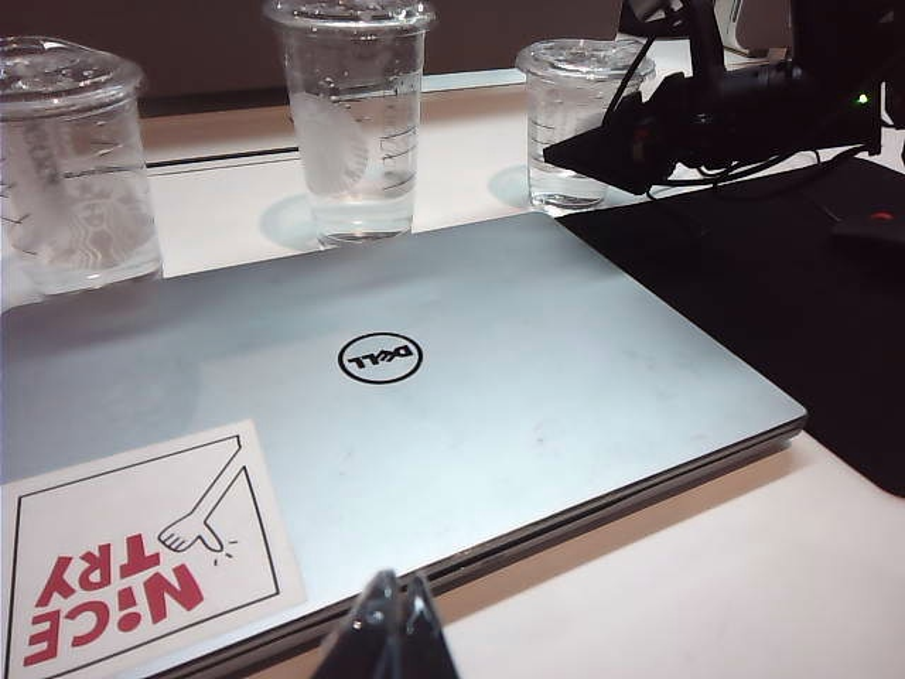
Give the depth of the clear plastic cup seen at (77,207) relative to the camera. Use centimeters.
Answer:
The depth is 32.3 cm.
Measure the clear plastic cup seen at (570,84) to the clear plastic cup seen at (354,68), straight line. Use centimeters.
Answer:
Around 15.7 cm, point to point.
